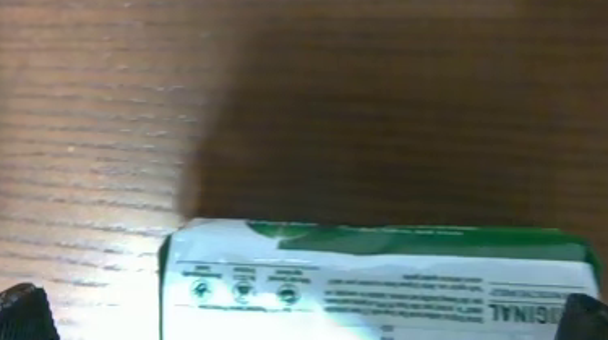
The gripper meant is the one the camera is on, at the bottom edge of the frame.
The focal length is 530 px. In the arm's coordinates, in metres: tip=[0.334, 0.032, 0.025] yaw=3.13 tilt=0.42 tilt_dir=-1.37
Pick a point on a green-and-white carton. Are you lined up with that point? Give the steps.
Green-and-white carton: at (375, 323)
Going straight down, the gripper lands at: (300, 315)
Gap right in the picture ≈ 0.015 m
Gap up in the picture ≈ -0.001 m
Picture right, in the arm's axes = (cos(yaw), sin(yaw)) = (cos(3.13), sin(3.13)) = (-1.000, 0.012)
Picture up, in the arm's axes = (-sin(yaw), cos(yaw)) = (-0.012, -1.000)
Move = gap right × picture right + gap up × picture up = 0.015 × (-1.000, 0.012) + (-0.001) × (-0.012, -1.000) = (-0.015, 0.001) m
New position = tip + move = (0.334, 0.032) + (-0.015, 0.001) = (0.319, 0.033) m
Distance to move = √((-0.015)² + 0.001²) = 0.015 m
Lined up (within 0.02 m)? 0.015 < 0.02, so yes
